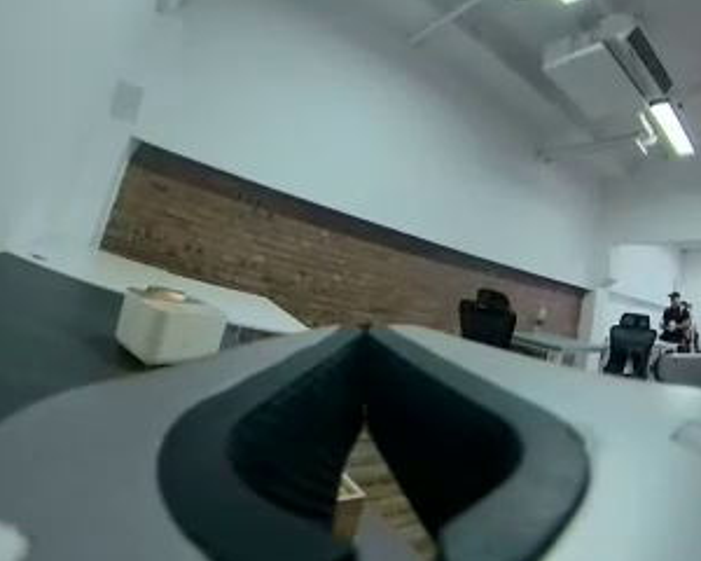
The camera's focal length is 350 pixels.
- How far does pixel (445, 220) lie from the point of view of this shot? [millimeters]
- Around 2765 mm
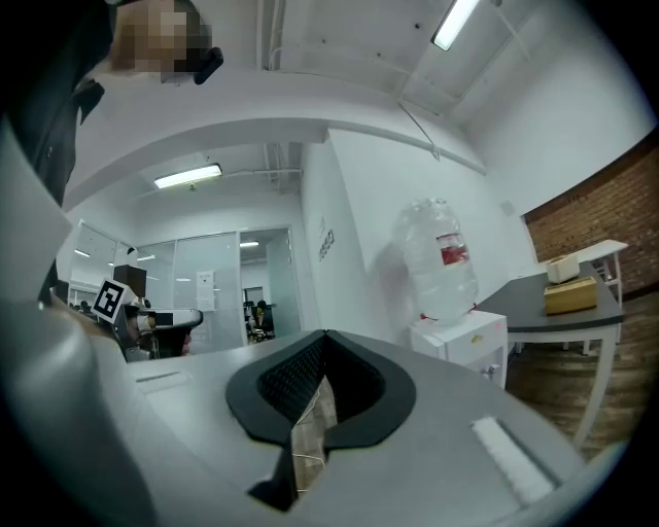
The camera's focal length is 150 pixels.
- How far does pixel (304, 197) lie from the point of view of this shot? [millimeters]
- Around 2259 mm
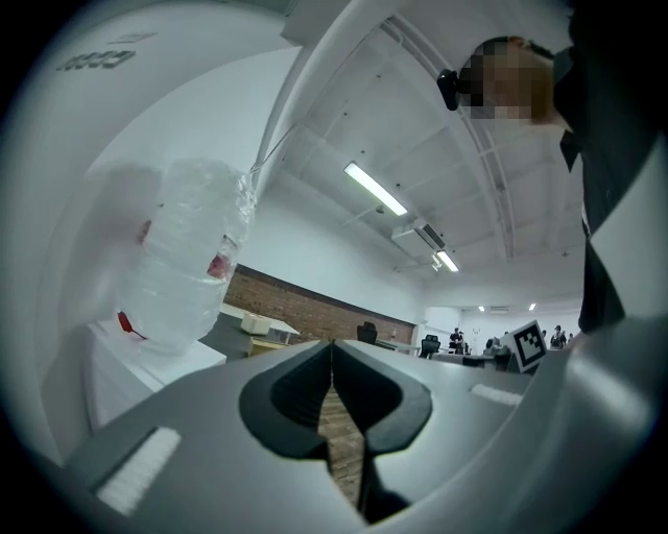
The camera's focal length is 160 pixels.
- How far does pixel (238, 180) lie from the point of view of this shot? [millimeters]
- Around 307 mm
